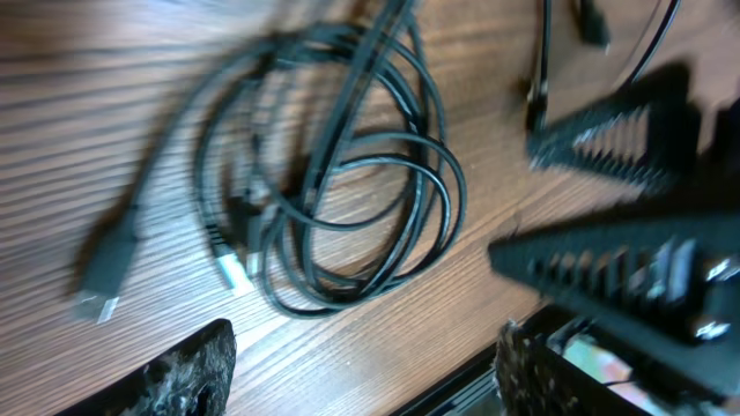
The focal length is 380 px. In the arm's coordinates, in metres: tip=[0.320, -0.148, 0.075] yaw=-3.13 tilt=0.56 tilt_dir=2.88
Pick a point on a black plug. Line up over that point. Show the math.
Black plug: at (592, 21)
Where the gripper would land: (264, 193)
Gap right in the picture ≈ 0.200 m
Gap up in the picture ≈ 0.051 m
Picture right, in the arm's axes = (cos(yaw), sin(yaw)) = (cos(-3.13), sin(-3.13)) = (-1.000, -0.012)
Picture up, in the arm's axes = (-sin(yaw), cos(yaw)) = (0.012, -1.000)
Move = gap right · picture right + gap up · picture up = 0.200 · (-1.000, -0.012) + 0.051 · (0.012, -1.000) = (-0.199, -0.053) m
Goal = tip + move = (0.320, -0.148) + (-0.199, -0.053) = (0.121, -0.201) m
Length of the move = √((-0.199)² + (-0.053)²) = 0.206 m
Already lined up (within 0.02 m)? 0.206 ≥ 0.02, so no
